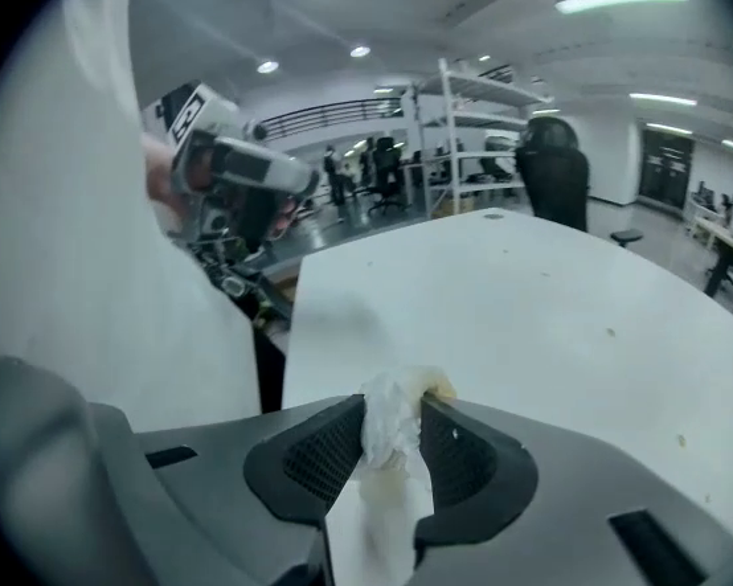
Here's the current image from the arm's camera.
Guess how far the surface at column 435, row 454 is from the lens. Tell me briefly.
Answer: I'd say 7.5 cm.
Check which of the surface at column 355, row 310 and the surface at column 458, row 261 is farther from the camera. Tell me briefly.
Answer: I'd go with the surface at column 458, row 261.
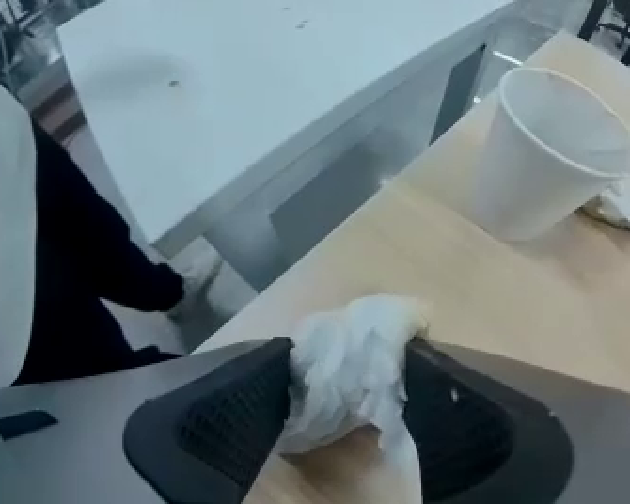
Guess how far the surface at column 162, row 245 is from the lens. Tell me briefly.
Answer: I'd say 16.6 cm.
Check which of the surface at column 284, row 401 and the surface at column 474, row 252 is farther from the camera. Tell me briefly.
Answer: I'd go with the surface at column 474, row 252.
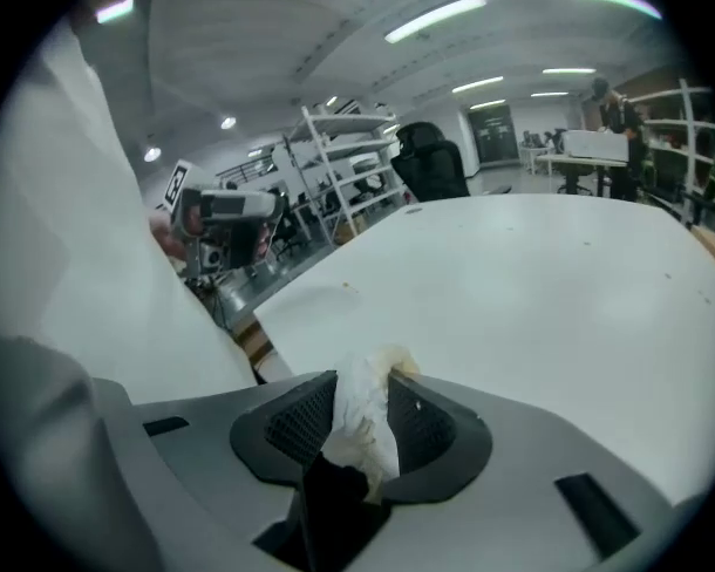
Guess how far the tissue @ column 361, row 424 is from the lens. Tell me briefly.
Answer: I'd say 9.2 cm.
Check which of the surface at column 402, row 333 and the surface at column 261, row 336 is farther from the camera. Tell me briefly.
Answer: I'd go with the surface at column 261, row 336.
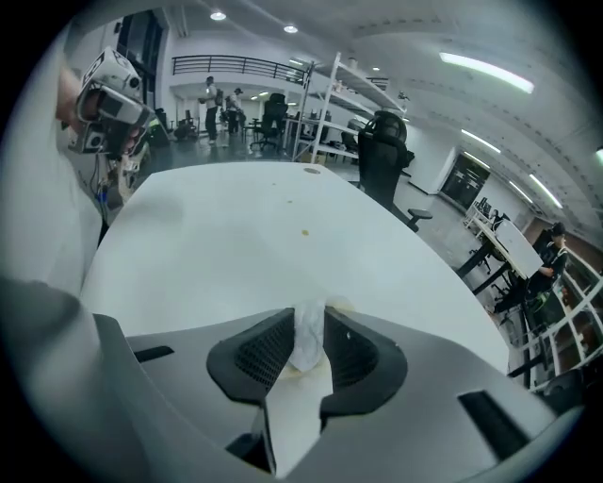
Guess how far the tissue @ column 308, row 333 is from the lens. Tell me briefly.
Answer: I'd say 9.7 cm.
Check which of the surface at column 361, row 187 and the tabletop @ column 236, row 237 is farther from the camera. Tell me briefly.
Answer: I'd go with the surface at column 361, row 187.
